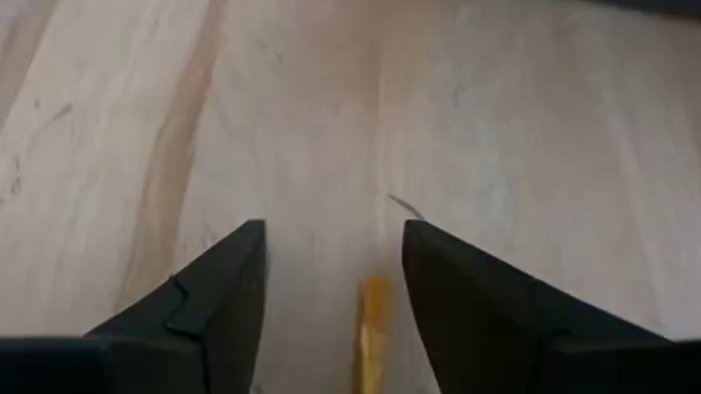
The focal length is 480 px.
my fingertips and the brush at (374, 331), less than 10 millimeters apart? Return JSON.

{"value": false}

